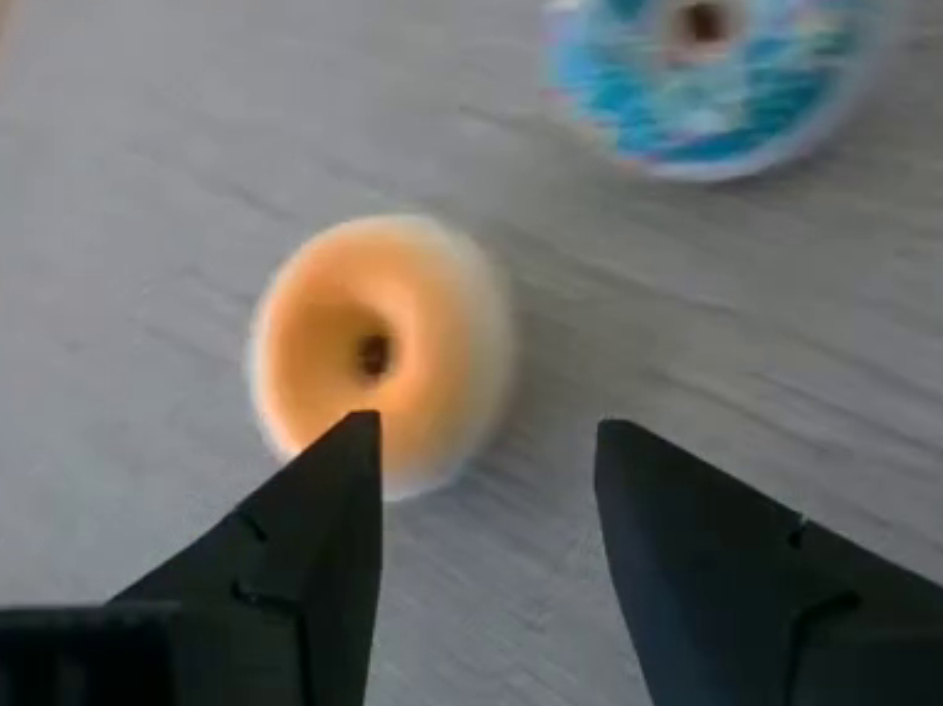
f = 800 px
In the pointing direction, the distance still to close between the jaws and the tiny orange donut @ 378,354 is 2.6 cm.
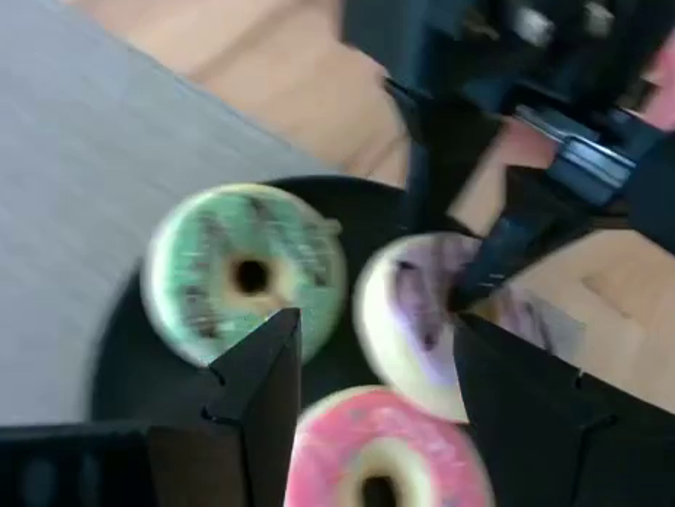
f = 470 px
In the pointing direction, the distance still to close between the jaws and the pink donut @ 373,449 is 3.8 cm.
